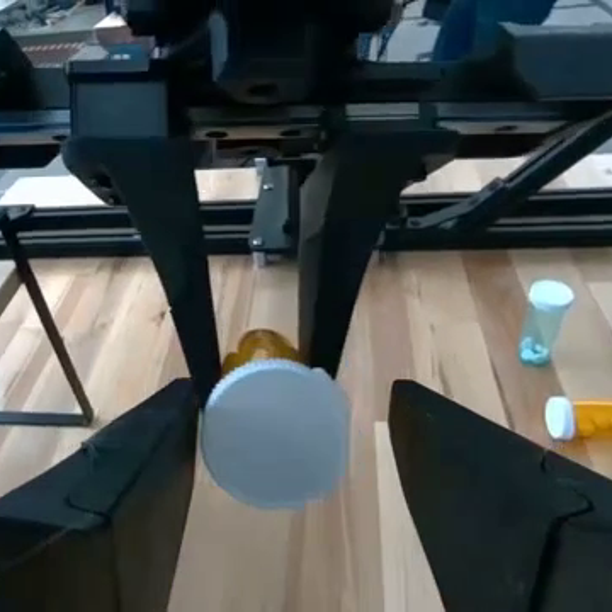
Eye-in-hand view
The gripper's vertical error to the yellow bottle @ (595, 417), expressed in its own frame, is 4.9in down.
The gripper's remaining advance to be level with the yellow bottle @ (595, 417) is 8.0in.
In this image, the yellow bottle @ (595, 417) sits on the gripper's right.
